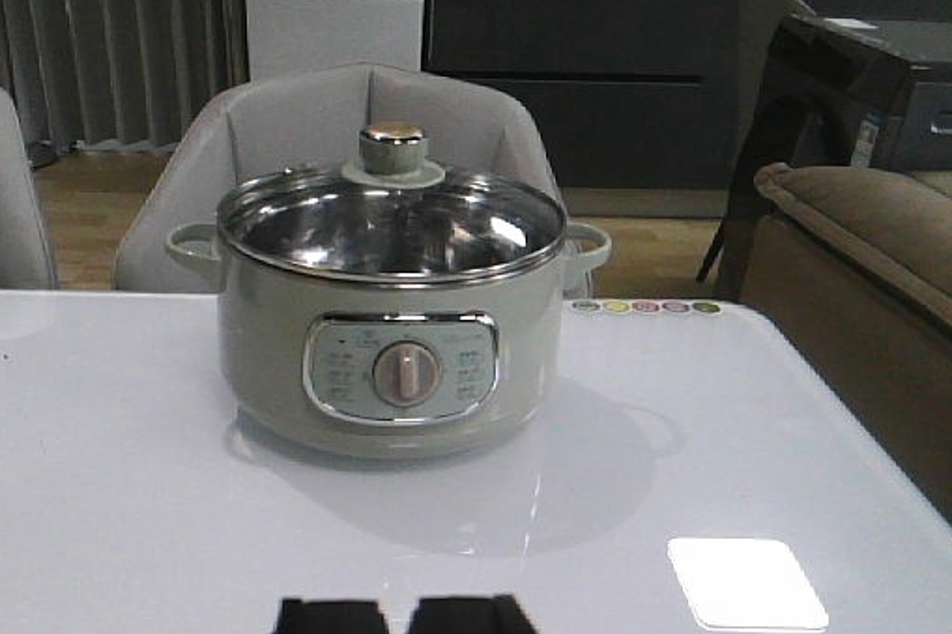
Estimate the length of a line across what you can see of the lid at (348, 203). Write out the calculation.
Actual span ≈ 23.3 cm
Edge pixels: (221, 203), (558, 203)
Span in the image = 558 − 221 = 337 px
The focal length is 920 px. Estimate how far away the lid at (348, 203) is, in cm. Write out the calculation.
Distance = focal length × actual span ÷ span in the image = 920 × 23.3 ÷ 337 = 63.6 cm
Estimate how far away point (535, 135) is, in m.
0.954
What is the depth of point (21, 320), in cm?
79.4
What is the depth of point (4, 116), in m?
0.917
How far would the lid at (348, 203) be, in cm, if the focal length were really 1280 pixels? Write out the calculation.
Distance = focal length × actual span ÷ span in the image = 1280 × 23.3 ÷ 337 = 88.5 cm
